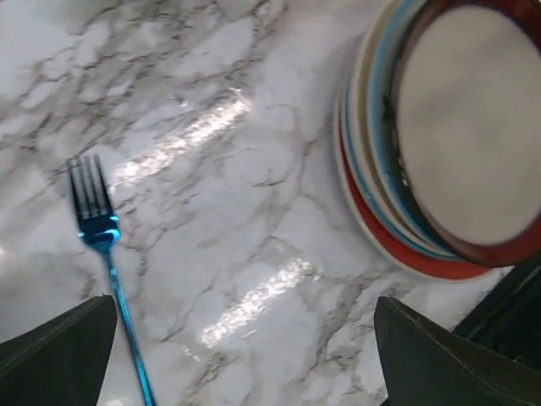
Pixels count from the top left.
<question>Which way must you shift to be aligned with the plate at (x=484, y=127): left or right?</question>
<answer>right</answer>
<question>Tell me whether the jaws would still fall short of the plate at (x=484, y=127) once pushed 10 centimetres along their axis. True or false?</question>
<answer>True</answer>
